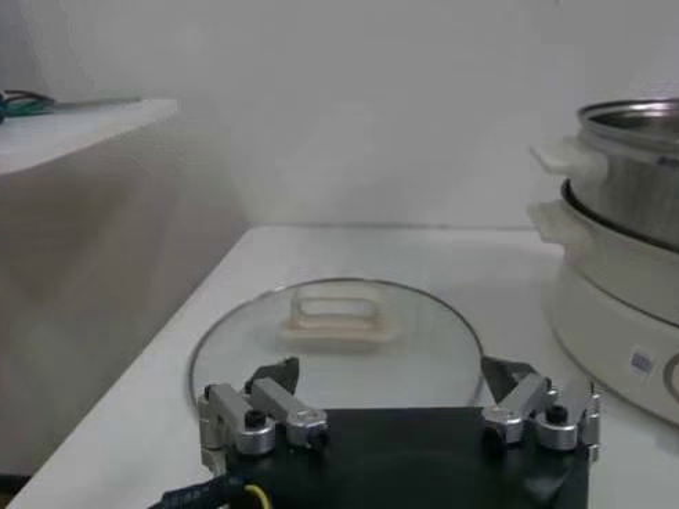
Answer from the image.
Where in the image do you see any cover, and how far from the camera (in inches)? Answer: (338, 325), 17.1 inches
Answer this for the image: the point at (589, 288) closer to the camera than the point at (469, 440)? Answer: No.
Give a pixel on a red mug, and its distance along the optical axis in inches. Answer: The camera can't see the red mug from here.
